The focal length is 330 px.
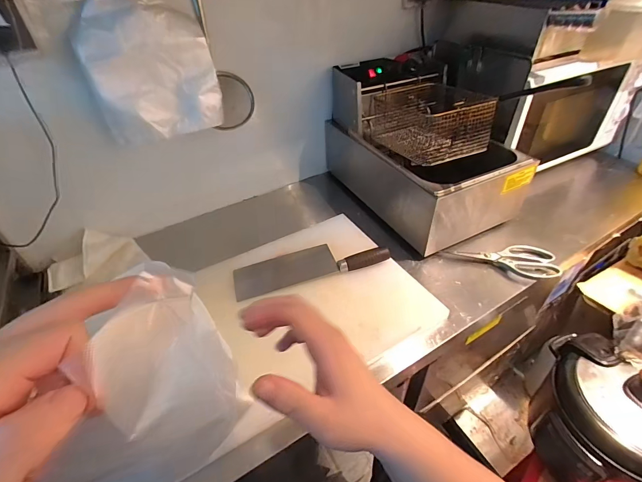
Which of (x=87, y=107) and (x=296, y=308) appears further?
(x=87, y=107)

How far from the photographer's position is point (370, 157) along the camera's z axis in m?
0.829

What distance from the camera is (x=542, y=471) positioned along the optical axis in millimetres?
717

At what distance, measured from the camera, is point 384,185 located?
82.3 cm

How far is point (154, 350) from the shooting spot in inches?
8.15

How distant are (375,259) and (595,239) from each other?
1.565 feet

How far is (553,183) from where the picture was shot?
1.016 m

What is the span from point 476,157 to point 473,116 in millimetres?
145

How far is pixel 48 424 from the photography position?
0.456 feet

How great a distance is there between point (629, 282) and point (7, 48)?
50.51 inches

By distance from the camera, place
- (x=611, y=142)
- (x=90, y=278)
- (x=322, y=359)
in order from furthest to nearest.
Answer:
(x=611, y=142) → (x=90, y=278) → (x=322, y=359)

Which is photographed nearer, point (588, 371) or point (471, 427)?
point (588, 371)

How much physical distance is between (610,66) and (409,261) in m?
0.647

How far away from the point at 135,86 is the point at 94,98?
0.081 meters

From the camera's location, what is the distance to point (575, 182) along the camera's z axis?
976 millimetres

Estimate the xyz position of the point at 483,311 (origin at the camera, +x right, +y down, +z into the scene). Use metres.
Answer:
(0.288, 0.125, 0.587)

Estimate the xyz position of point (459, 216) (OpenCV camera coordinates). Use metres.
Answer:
(0.288, -0.052, 0.688)

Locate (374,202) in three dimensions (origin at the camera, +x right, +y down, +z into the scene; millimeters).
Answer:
(140, -102, 874)

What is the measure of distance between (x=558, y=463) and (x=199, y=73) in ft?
3.396

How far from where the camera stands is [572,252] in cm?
69.7

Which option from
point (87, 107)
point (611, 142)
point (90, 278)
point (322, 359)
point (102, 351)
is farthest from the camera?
point (611, 142)

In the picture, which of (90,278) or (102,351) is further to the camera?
(90,278)

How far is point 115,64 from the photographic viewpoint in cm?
53.9
